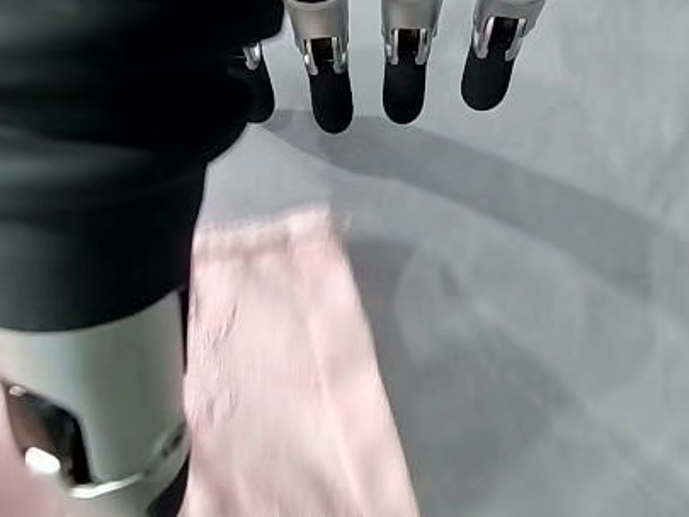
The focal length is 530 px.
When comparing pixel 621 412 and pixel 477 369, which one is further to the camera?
pixel 621 412

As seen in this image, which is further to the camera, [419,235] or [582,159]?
[582,159]

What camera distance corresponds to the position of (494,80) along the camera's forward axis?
0.491 ft

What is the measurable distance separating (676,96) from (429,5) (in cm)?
20.7

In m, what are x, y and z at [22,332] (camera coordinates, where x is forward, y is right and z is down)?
(0.066, -0.039, 0.009)

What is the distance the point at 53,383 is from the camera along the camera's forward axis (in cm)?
7.0

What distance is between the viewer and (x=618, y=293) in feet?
1.007

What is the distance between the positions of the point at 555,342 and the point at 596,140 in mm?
111

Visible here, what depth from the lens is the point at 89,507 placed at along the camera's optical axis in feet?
0.264

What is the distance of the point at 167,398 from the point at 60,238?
0.031 metres

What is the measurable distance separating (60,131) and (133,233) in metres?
0.014

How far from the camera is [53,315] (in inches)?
2.57

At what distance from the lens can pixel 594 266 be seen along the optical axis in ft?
0.949

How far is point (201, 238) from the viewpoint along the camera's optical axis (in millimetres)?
176

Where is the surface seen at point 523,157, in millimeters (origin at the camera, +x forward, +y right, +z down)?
(242, 81, -46)

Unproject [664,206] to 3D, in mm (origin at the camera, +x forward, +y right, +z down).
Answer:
(298, 179, -29)

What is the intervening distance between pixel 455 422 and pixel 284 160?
171mm

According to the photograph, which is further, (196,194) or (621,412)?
(621,412)

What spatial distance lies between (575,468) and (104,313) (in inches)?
14.08

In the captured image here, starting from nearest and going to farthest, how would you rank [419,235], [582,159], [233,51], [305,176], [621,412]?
[233,51] → [305,176] → [419,235] → [582,159] → [621,412]

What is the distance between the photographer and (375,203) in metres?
0.215

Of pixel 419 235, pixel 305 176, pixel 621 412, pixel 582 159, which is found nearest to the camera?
pixel 305 176

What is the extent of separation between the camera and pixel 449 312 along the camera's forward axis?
0.832 ft
